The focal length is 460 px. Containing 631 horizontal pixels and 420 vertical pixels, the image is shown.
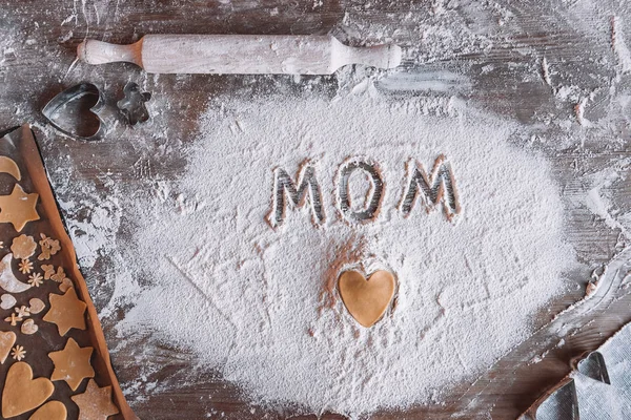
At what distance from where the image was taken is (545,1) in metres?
0.82

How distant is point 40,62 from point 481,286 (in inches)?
35.2

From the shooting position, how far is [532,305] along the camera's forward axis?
0.84m

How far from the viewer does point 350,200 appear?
32.9 inches

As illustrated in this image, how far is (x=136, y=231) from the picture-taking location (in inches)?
33.3

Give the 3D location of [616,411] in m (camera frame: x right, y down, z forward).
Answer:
(0.54, 0.36, 0.83)

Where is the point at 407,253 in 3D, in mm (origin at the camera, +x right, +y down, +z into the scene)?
(165, 78, 829)

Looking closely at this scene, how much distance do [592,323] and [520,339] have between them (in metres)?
0.13

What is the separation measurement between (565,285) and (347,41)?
23.2 inches

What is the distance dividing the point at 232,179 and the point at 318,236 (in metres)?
0.19

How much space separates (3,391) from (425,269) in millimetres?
782

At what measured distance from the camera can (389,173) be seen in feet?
2.73

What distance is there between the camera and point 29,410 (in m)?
0.82

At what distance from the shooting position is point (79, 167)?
840 mm

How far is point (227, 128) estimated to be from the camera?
2.75 ft

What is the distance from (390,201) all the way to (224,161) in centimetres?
31

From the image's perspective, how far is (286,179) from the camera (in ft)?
2.76

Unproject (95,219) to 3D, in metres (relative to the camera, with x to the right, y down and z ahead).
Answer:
(-0.40, 0.02, 0.84)
